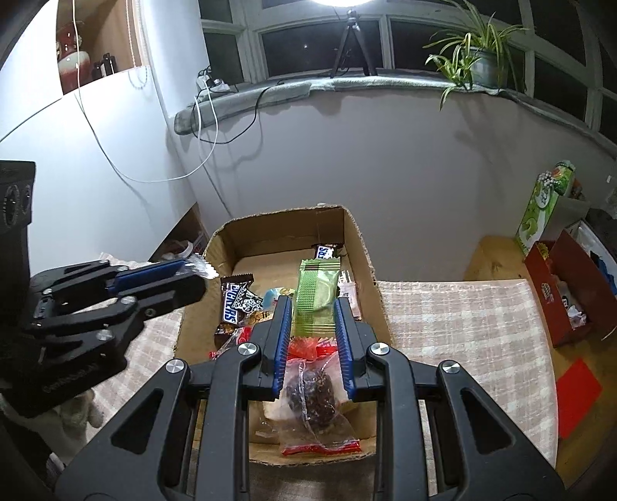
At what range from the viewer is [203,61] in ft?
2.005

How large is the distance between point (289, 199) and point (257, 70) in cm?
88.5

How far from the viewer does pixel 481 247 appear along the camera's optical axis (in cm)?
59.3

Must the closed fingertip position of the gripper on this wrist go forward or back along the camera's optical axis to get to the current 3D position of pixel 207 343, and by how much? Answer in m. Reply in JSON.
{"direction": "forward", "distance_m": 0.071}

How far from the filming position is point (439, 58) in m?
0.309

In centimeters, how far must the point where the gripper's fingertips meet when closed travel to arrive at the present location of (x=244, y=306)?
12.4

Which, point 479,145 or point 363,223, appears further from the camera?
point 363,223

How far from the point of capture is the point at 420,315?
218mm

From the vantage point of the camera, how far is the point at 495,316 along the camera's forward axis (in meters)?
0.192

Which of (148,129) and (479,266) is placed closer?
(148,129)

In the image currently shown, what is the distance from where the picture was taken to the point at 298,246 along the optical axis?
1.011 ft

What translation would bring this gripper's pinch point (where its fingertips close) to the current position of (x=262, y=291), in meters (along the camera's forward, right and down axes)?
(0.137, -0.055, 0.019)

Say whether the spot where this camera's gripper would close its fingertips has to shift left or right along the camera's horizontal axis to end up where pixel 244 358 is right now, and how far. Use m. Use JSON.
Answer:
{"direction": "left", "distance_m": 0.023}

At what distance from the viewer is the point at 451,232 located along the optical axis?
61.7 cm

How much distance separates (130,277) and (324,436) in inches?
5.85

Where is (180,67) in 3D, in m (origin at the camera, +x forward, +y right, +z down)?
(0.521, -0.417, -0.566)

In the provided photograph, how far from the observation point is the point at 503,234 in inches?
22.29

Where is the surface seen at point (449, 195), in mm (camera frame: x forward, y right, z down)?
(543, 367, -126)

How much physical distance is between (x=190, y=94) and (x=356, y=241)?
30.00 inches

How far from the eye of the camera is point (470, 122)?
0.402 meters

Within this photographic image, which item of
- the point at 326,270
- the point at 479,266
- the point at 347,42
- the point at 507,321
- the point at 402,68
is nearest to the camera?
the point at 326,270

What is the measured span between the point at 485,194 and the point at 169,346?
0.746 meters

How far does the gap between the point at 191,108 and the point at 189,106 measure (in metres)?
0.012

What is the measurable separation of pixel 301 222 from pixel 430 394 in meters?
0.247

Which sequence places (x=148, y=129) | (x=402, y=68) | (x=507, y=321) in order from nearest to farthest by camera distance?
(x=507, y=321) → (x=148, y=129) → (x=402, y=68)

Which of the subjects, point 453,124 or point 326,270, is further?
point 453,124

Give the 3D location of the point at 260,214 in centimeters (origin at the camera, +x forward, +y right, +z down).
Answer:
(28.2, -6.0, -3.5)
